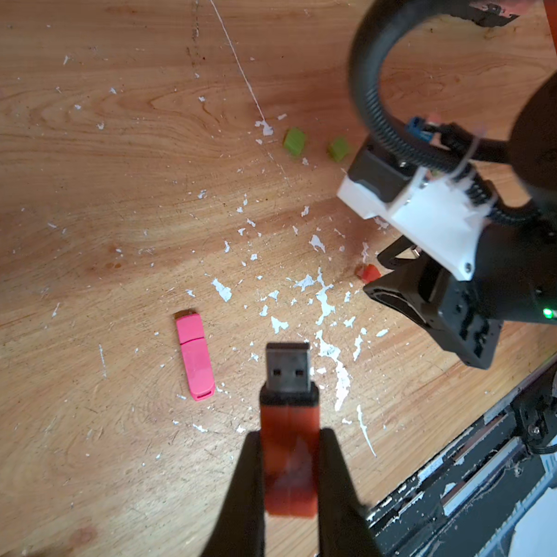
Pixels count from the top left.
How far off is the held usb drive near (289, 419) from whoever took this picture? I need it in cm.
Maybe 8.1 centimeters.

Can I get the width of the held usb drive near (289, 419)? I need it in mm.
I'd put it at 15 millimeters.

